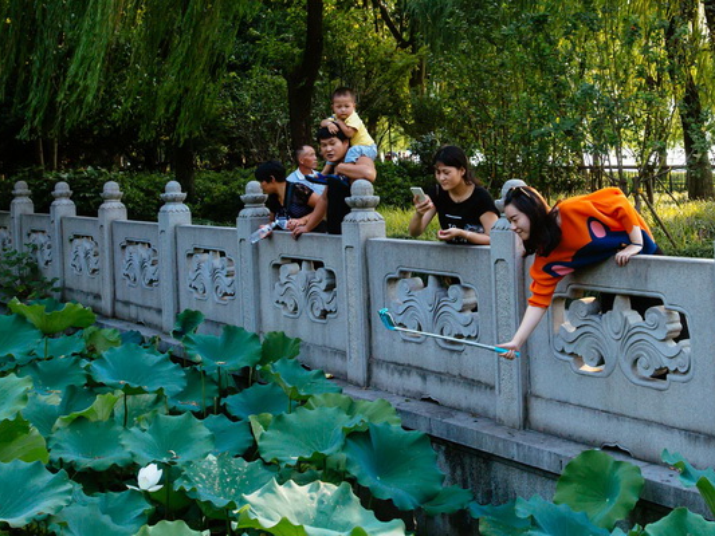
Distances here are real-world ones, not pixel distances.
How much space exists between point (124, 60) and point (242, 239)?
22.2 ft

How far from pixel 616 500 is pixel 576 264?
1037 millimetres

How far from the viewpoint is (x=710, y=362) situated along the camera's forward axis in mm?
3989

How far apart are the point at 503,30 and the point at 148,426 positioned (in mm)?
5063

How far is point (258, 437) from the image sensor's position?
4.45 m

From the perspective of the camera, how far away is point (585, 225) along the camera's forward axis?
4.32 meters

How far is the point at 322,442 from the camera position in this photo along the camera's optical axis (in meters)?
4.34

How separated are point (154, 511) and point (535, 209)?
2102mm

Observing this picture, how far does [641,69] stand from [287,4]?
11184 millimetres

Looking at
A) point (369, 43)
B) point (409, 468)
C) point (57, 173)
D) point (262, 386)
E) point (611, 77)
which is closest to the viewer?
point (409, 468)

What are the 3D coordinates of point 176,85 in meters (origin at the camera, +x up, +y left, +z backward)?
(1.73, 1.71, -9.71)

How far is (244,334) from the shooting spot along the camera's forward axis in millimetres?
5800

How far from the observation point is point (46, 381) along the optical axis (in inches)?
226

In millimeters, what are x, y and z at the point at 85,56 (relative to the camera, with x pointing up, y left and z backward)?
(1882, 2426, -9145)

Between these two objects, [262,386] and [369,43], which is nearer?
[262,386]

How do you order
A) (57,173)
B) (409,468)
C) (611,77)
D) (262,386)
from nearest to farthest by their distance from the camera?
(409,468), (262,386), (611,77), (57,173)

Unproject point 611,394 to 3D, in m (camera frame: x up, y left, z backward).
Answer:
(-0.54, -1.08, -4.39)

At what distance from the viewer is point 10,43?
10.2 meters

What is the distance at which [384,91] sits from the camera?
19.5m

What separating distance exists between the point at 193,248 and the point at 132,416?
2.37m

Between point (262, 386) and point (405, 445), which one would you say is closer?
point (405, 445)

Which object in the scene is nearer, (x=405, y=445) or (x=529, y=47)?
(x=405, y=445)

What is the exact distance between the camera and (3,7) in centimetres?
1032
